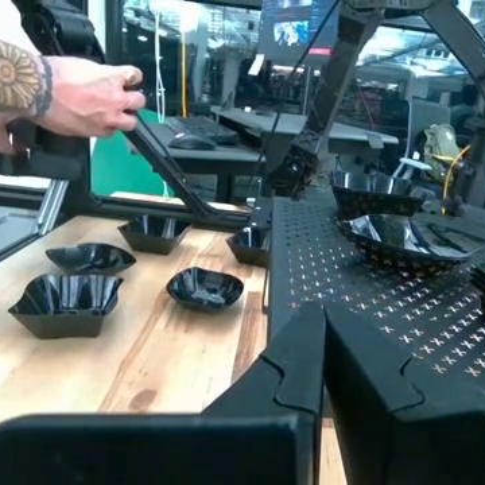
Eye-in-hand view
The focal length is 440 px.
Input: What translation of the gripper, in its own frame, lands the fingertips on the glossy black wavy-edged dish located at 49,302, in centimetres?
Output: Left by 25.1 centimeters, then down by 15.4 centimeters, then forward by 29.3 centimeters.
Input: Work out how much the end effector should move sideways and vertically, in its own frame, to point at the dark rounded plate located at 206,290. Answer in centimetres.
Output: Left by 10.3 centimeters, then down by 17.3 centimeters.
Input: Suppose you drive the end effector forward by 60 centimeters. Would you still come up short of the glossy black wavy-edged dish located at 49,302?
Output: Nope.
